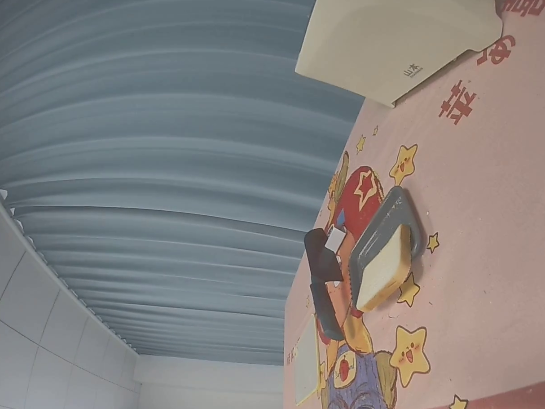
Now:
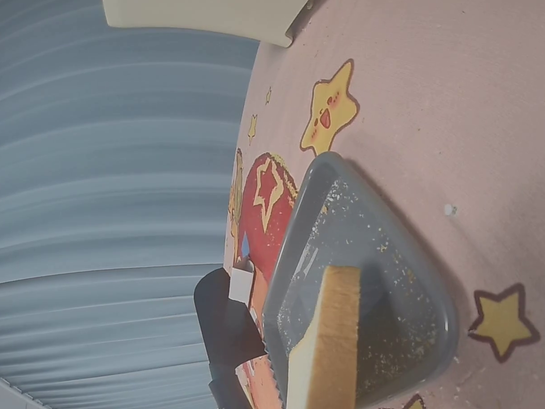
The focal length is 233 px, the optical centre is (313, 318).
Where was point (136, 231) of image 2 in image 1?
[235, 188]
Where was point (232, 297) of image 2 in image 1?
[327, 246]
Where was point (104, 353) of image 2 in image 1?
[174, 286]
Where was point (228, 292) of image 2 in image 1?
[325, 242]
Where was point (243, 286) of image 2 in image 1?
[337, 241]
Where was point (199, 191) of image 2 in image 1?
[296, 167]
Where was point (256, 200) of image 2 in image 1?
[356, 191]
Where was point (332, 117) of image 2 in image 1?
[404, 168]
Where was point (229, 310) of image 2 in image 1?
[324, 253]
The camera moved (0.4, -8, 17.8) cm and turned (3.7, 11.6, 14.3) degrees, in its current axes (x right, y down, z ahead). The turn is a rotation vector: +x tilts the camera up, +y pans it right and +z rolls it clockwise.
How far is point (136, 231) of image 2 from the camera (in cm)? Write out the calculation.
In image 1: (235, 188)
Lens distortion: too large to triangulate
Depth by eye ~ 81.3 cm
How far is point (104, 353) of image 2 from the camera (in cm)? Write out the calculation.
In image 1: (174, 286)
Lens distortion: too large to triangulate
Depth by eye ~ 136.0 cm
